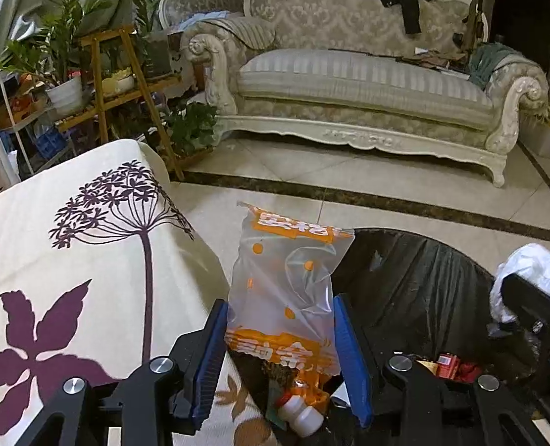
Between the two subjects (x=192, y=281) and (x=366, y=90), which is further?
(x=366, y=90)

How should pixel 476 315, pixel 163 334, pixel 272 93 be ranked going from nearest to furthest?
1. pixel 163 334
2. pixel 476 315
3. pixel 272 93

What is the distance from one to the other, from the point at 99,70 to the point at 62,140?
480mm

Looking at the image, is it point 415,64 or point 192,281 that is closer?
point 192,281

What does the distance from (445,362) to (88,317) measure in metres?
0.299

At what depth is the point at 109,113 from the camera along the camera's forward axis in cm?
103.9

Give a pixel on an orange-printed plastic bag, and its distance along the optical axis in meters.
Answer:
(283,280), 0.117 meters

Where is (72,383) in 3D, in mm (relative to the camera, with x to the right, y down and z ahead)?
(-57, 44, 61)

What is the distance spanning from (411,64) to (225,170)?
1098 mm

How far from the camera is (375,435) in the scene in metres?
0.194

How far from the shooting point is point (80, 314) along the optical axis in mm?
156

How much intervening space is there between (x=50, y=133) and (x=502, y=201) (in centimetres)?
221.1

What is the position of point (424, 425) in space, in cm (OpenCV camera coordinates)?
(3.3, 4.5, 5.0)

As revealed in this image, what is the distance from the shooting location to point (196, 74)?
2403 mm

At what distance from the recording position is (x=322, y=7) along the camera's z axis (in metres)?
1.545

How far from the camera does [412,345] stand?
0.275 m

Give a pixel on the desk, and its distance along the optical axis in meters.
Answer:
(28, 255), 0.196 meters

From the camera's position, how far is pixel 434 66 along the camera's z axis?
3.983 feet

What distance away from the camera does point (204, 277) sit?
205mm
